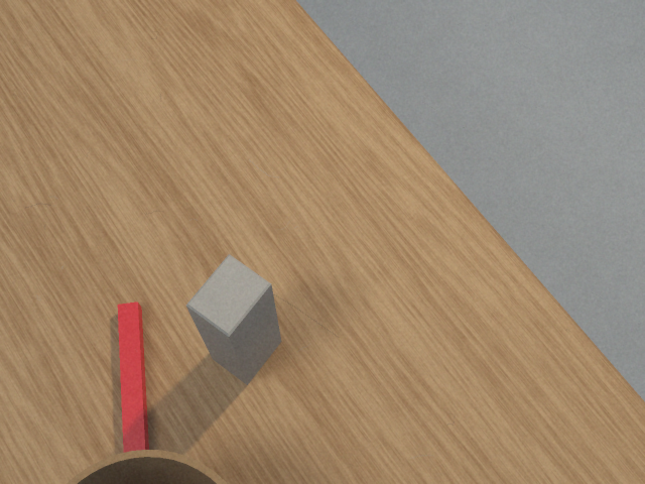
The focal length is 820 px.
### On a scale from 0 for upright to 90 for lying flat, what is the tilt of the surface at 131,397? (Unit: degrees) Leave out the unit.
90

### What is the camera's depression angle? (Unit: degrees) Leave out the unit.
67

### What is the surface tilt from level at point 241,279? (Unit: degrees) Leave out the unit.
0

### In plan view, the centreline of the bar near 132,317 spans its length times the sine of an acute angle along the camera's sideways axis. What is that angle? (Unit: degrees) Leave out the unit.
7

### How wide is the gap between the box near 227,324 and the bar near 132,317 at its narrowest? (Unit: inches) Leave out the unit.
1.2

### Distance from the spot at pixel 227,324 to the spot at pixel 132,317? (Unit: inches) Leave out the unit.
3.5

